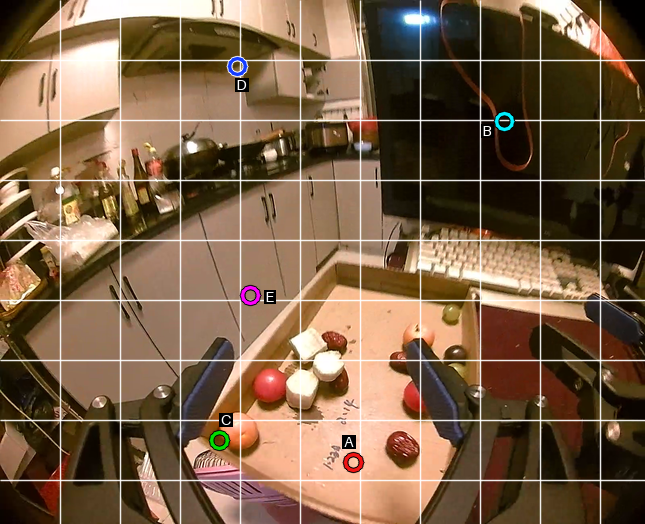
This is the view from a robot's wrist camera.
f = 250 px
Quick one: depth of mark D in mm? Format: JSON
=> {"answer_mm": 1182}
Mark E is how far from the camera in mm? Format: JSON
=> {"answer_mm": 1143}
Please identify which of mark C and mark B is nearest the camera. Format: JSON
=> {"answer": "mark C"}
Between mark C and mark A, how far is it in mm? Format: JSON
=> {"answer_mm": 120}
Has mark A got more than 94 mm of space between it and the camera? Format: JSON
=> {"answer": true}
